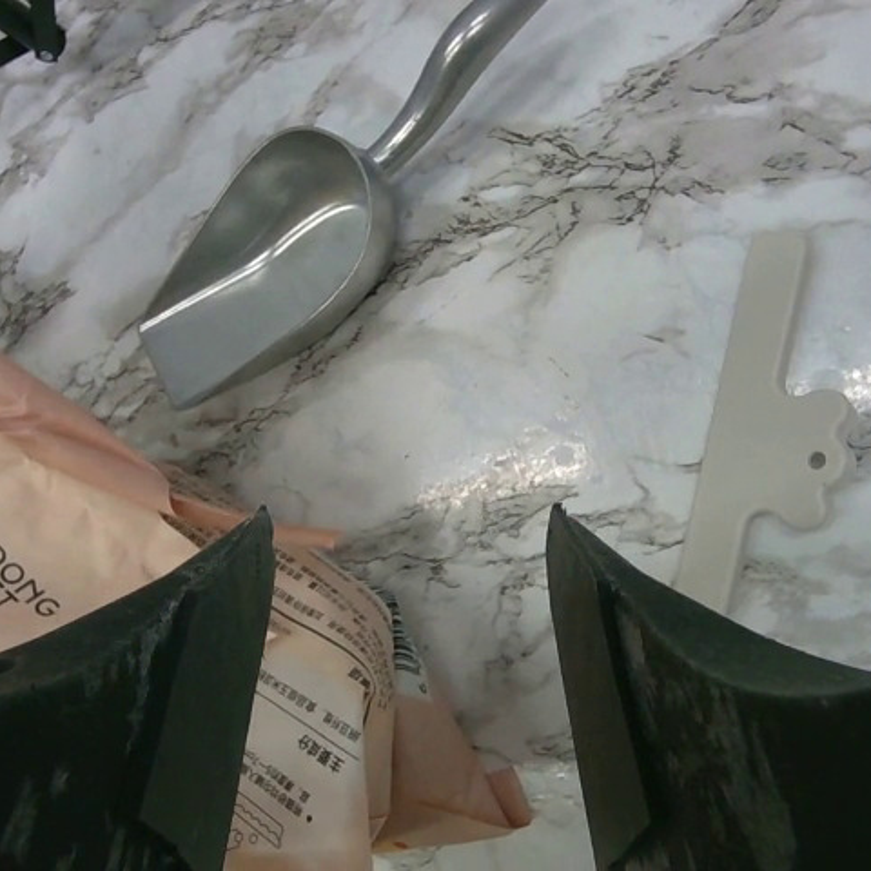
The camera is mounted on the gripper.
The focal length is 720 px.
Looking down the gripper's axis, how far ahead of the tips is the metal scoop at (294, 244) (m)? Number only.
0.207
Could you work out how far sideways the hand needs to shift to line up with the metal scoop at (294, 244) (m)?
left 0.060
